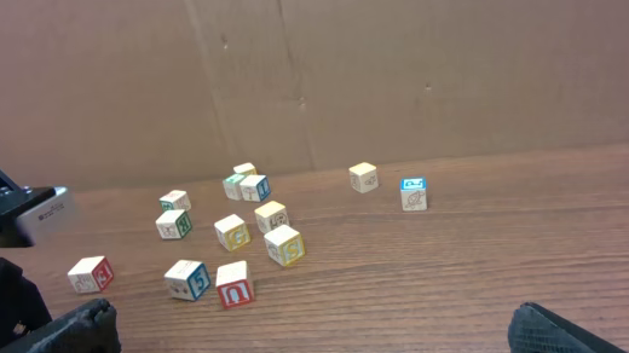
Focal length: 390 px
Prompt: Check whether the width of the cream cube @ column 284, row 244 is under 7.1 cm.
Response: yes

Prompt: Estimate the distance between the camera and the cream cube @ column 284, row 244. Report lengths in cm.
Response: around 42.3 cm

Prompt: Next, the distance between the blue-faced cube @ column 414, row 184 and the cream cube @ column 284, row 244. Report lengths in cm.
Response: around 17.6 cm

